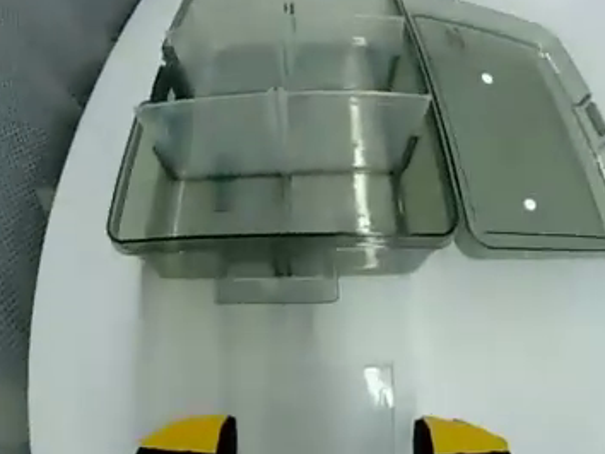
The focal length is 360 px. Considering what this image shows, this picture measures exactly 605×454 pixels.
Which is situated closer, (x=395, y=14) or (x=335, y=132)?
(x=335, y=132)

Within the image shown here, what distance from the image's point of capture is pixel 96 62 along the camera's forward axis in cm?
23.7

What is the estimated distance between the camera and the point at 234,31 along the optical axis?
0.647ft

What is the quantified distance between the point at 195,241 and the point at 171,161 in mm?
66

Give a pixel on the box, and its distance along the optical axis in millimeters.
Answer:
(281,207), 159 millimeters

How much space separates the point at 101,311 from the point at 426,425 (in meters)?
0.141

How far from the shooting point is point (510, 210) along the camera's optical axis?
127 mm

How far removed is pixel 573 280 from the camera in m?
0.140

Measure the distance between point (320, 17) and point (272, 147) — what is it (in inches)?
3.97

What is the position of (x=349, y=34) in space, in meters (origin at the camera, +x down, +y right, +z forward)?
(-0.119, 0.027, 0.199)

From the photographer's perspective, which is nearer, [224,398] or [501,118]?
[224,398]

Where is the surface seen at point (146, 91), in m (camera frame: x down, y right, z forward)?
(-0.086, -0.097, 0.200)

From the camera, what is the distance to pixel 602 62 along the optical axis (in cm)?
21.6

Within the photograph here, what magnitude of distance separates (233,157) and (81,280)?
94 millimetres

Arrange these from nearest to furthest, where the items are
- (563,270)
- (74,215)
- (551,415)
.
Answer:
(551,415)
(563,270)
(74,215)

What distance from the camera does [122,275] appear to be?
0.151 m

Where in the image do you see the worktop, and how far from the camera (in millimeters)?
[205, 355], 135 millimeters

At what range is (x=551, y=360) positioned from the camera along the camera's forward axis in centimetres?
12.5

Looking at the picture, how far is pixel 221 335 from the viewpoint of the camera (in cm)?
13.9

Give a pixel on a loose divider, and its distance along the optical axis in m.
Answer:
(375,391), 0.127 m
